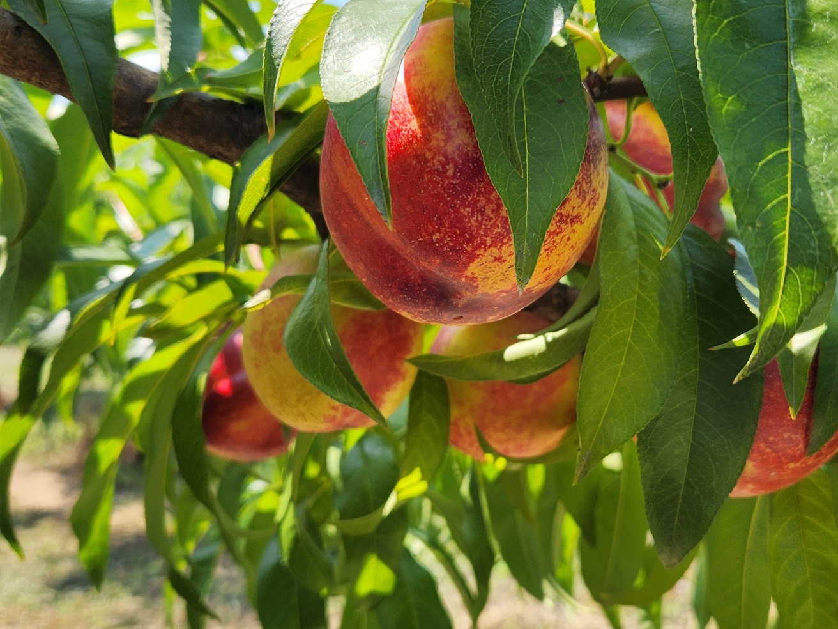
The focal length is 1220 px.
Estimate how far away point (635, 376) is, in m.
0.343
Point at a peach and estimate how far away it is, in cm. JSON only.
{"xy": [446, 202], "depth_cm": 33.1}
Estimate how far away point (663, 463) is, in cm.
35.3
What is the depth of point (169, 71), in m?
0.399
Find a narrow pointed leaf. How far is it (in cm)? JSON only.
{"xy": [791, 94], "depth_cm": 25.3}
